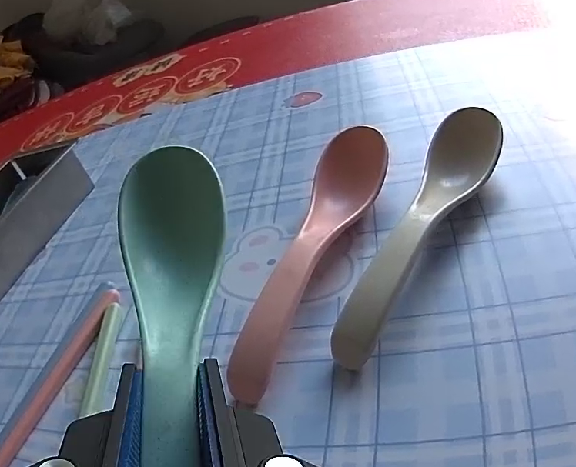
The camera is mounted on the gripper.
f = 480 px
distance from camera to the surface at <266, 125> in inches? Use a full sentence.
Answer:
The surface at <266, 125> is at a depth of 12.9 inches.
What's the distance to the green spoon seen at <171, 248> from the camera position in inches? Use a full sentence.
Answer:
The distance from the camera to the green spoon seen at <171, 248> is 5.6 inches.
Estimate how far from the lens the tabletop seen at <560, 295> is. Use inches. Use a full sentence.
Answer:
The tabletop seen at <560, 295> appears at a camera distance of 6.2 inches.
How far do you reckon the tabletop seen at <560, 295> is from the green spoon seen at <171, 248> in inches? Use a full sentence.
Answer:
The tabletop seen at <560, 295> and the green spoon seen at <171, 248> sit about 5.6 inches from each other.
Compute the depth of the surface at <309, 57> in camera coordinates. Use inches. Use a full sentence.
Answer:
Looking through the camera, the surface at <309, 57> is about 16.1 inches away.
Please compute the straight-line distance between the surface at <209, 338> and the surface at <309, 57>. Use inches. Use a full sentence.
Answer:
The estimated distance from the surface at <309, 57> to the surface at <209, 338> is 11.9 inches.
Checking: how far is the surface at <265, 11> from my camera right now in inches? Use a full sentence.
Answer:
The z-distance from the camera to the surface at <265, 11> is 47.1 inches.
